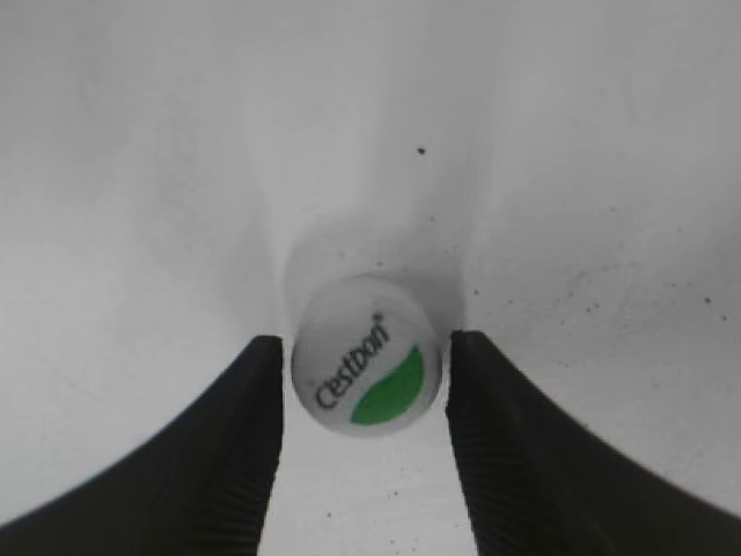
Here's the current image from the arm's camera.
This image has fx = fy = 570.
Width across the white cap seen at (x=367, y=373), please. Measure in millimetres.
Answer: 30 millimeters.
